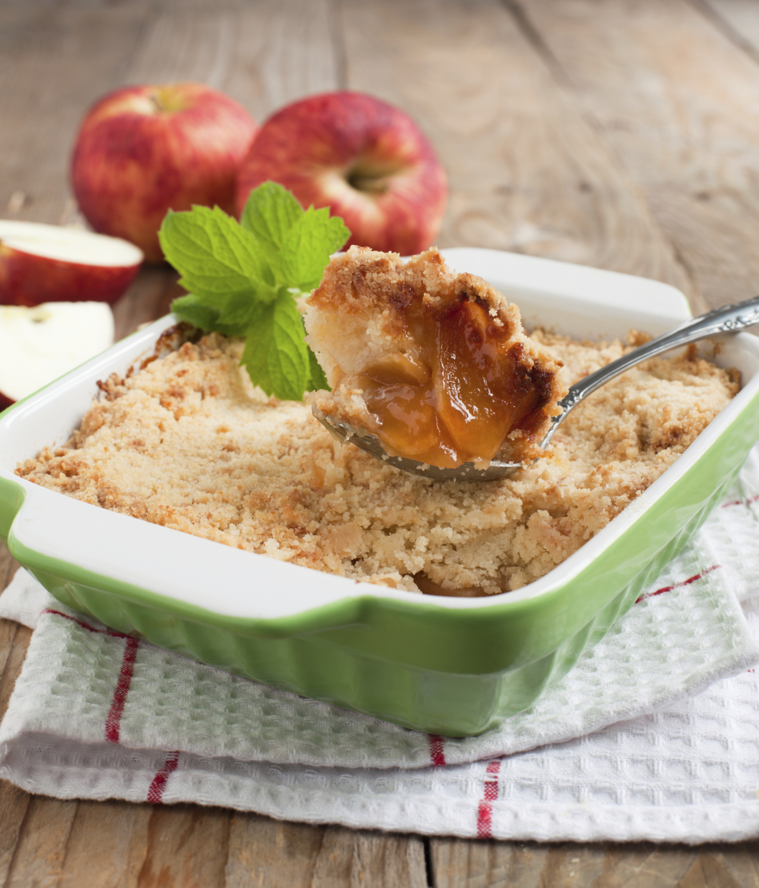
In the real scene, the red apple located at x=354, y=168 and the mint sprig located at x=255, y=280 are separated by 143 millimetres, point to point.
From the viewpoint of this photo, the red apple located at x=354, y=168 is 527 millimetres away.
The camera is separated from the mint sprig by 400 millimetres.
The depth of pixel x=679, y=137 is 689 millimetres.
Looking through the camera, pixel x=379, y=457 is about 352 millimetres away.
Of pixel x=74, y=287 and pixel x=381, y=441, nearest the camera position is pixel x=381, y=441.
